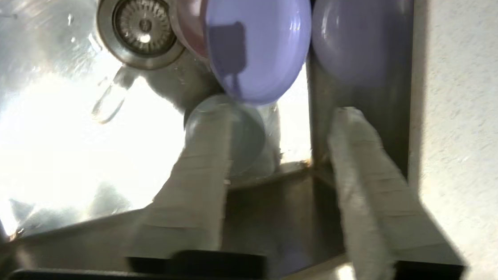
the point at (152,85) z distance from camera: 41.4 cm
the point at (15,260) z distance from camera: 37.4 cm
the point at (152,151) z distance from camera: 42.8 cm
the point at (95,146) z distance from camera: 40.9 cm
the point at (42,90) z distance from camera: 37.5 cm
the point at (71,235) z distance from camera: 40.3 cm
